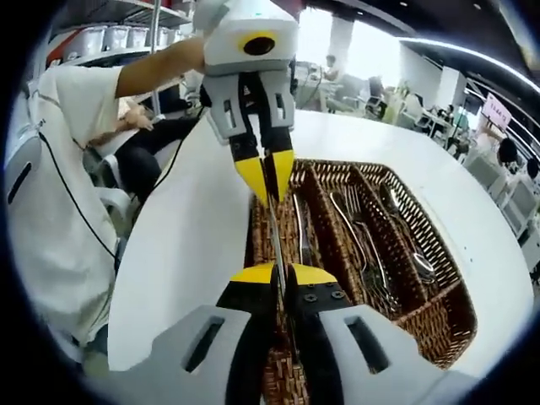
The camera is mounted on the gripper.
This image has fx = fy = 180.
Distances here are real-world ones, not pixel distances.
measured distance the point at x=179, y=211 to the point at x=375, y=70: 4.698 meters.
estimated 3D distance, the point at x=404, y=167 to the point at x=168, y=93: 3.042 meters.
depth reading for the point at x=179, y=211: 0.242 meters.
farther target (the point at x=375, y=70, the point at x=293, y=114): The point at x=375, y=70.
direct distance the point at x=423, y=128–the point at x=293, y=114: 3.781 meters.
